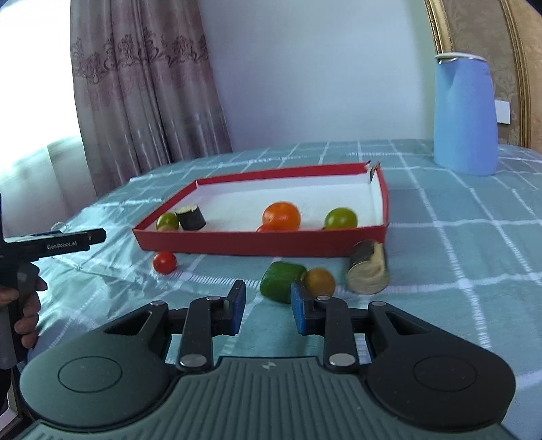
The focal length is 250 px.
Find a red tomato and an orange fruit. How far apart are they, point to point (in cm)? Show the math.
Red tomato: at (165, 261), depth ≈ 26.0 cm
Orange fruit: at (280, 216), depth ≈ 27.6 cm
Difference in the image plane ≈ 13.6 cm
Depth difference = 27.6 - 26.0 = 1.6 cm
Distance = √(difference in the image plane² + depth difference²) = √(13.6² + 1.6²) = 13.7 cm
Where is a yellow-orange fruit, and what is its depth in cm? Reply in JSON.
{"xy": [319, 282], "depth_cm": 18.5}
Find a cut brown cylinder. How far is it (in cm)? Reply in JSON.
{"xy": [368, 270], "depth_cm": 17.8}
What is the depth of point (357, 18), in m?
0.784
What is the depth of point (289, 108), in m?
1.206
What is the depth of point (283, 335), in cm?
16.6
